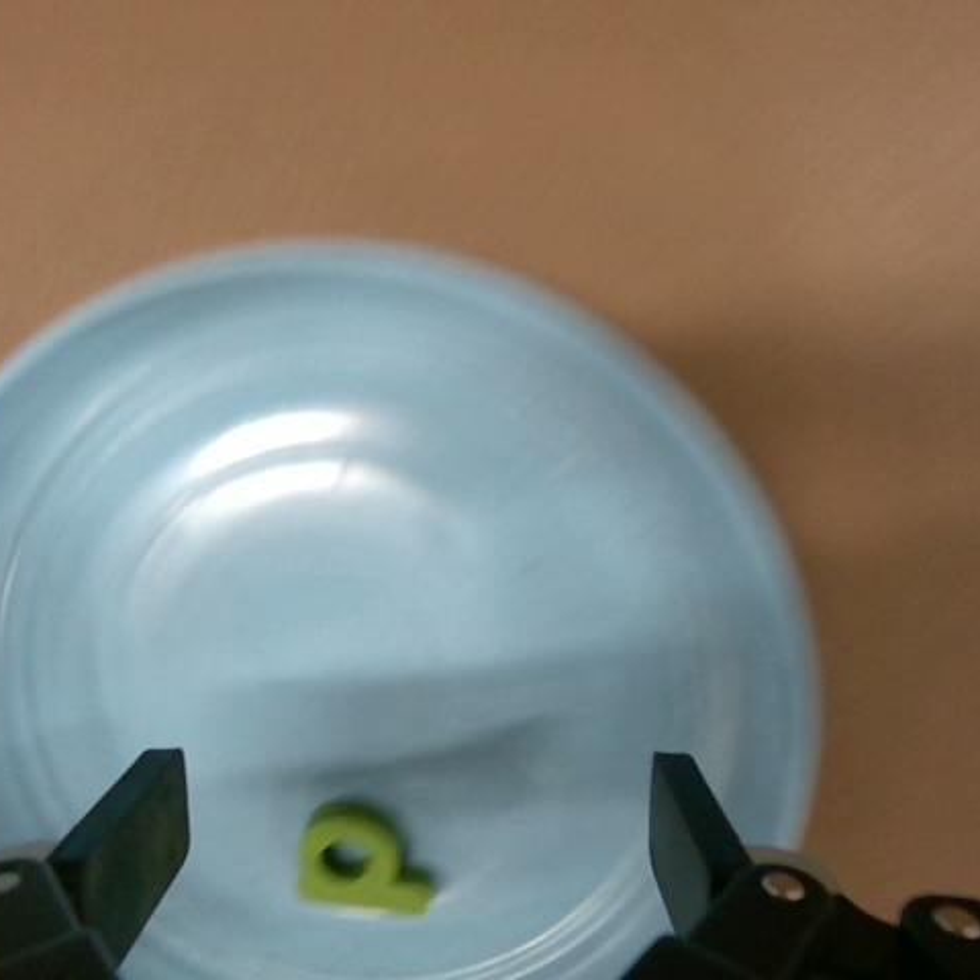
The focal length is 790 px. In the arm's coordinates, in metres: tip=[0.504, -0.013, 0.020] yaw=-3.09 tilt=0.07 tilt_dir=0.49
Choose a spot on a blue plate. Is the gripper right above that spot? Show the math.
Blue plate: pixel (317, 511)
Going straight down, the gripper lands at: (430, 752)
Gap right in the image: about -0.024 m
Gap up in the image: about 0.058 m
Image right, in the arm's axes = (cos(yaw), sin(yaw)) = (cos(-3.09), sin(-3.09)) = (-0.999, -0.052)
Image up, in the arm's axes = (-sin(yaw), cos(yaw)) = (0.052, -0.999)
Move = gap right * image right + gap up * image up = -0.024 * (-0.999, -0.052) + 0.058 * (0.052, -0.999) = (0.027, -0.057) m
Target = tip + move = (0.504, -0.013) + (0.027, -0.057) = (0.531, -0.070) m
Length of the move = sqrt(0.027^2 + (-0.057)^2) = 0.063 m
Lined up (within 0.02 m)? 0.063 >= 0.02, so no
